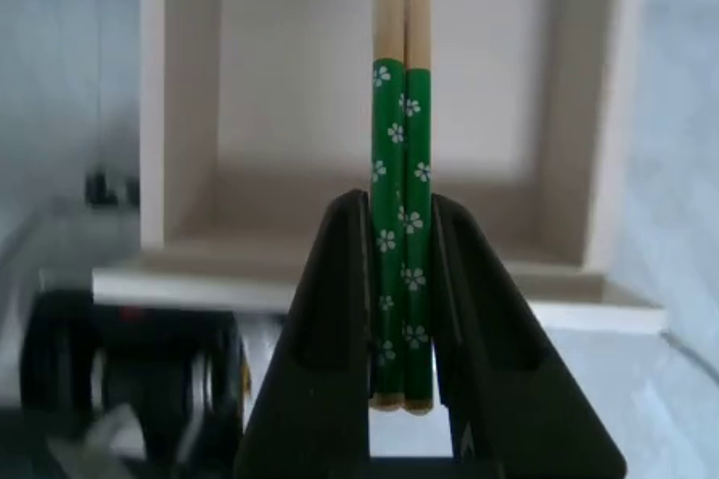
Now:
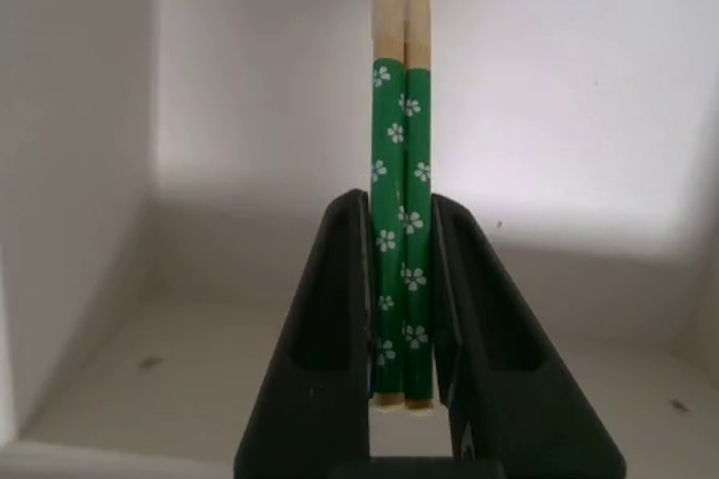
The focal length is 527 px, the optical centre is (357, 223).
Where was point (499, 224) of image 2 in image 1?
hidden
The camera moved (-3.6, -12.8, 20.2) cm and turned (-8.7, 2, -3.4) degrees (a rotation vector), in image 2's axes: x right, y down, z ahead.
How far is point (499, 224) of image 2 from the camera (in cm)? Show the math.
Match in image 1: hidden, so can't triangulate
Estimated depth ≈ 29.6 cm
